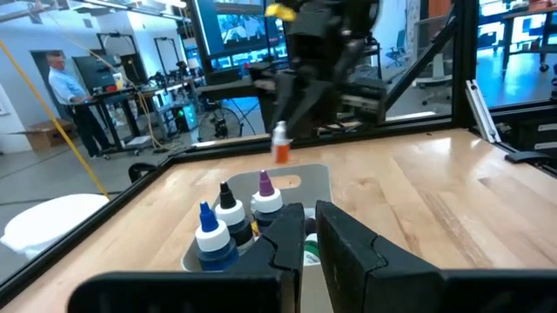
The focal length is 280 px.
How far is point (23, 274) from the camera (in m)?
0.377
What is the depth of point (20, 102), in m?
4.937
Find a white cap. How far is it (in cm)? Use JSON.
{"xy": [211, 240], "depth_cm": 23.1}
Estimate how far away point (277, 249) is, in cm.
6.8
